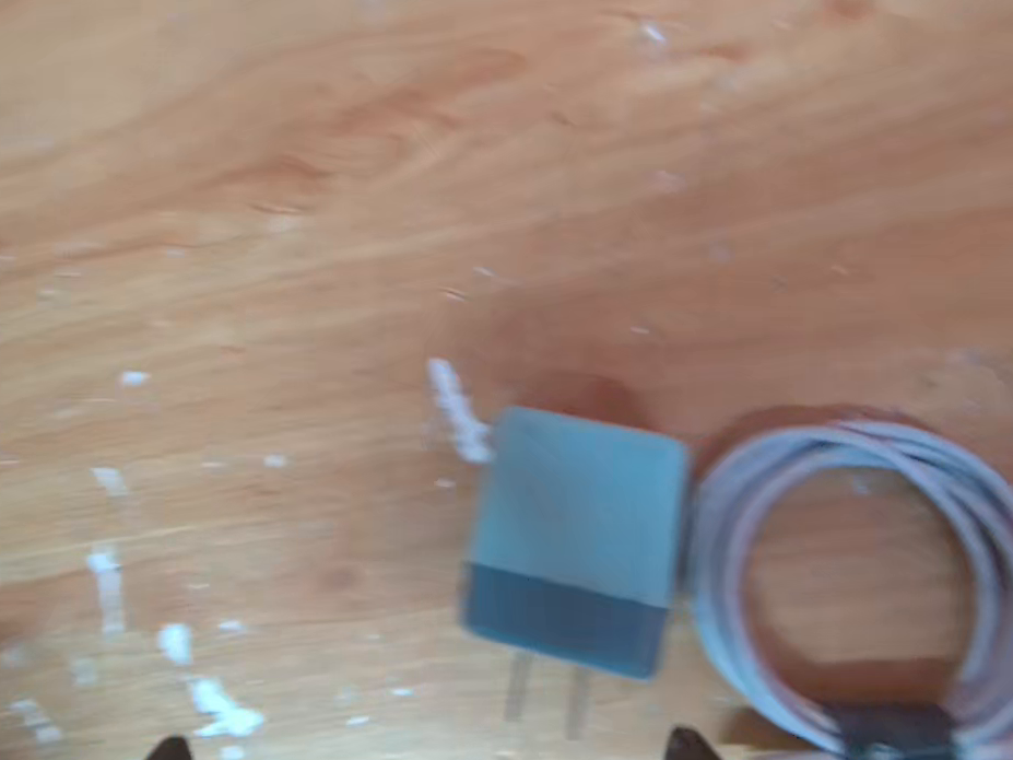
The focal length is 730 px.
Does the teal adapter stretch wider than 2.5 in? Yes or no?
No

